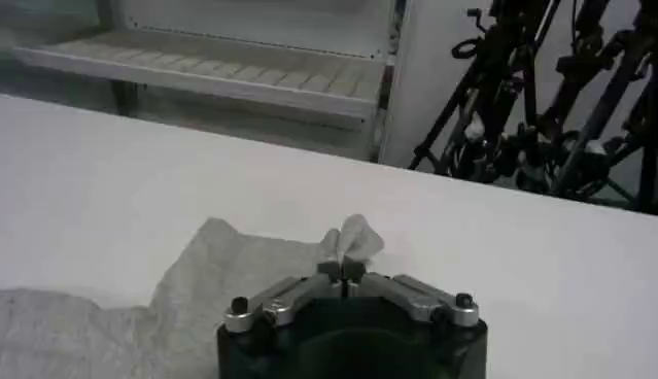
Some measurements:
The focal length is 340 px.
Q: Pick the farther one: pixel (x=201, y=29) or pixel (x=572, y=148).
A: pixel (x=201, y=29)
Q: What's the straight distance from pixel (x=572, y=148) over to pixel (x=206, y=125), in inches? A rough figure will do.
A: ~44 in
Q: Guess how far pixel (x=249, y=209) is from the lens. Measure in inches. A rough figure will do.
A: ~11 in
